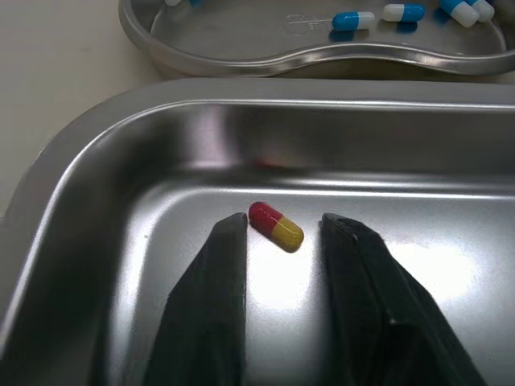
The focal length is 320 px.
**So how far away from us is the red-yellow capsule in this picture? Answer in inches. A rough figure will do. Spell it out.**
Four inches.

